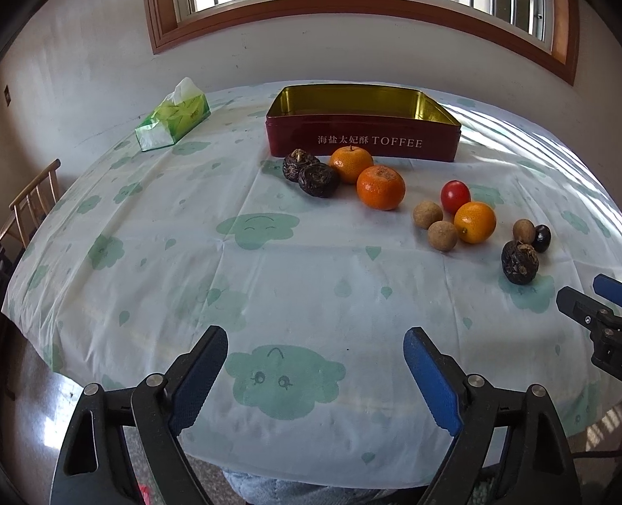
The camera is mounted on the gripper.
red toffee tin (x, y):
x=364, y=138
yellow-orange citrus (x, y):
x=474, y=221
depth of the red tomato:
0.189 metres
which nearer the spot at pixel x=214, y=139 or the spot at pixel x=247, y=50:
the spot at pixel x=214, y=139
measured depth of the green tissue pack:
0.337 metres
